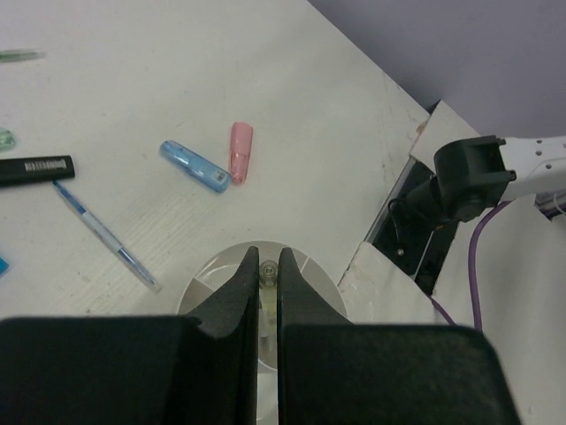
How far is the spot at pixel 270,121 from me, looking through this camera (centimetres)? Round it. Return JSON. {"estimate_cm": 48}
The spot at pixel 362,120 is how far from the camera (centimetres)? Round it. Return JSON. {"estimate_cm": 57}
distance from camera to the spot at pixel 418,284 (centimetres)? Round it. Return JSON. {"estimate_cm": 48}
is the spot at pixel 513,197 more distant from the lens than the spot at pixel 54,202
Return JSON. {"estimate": true}
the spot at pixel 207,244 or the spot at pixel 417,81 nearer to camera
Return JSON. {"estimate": "spot at pixel 207,244"}
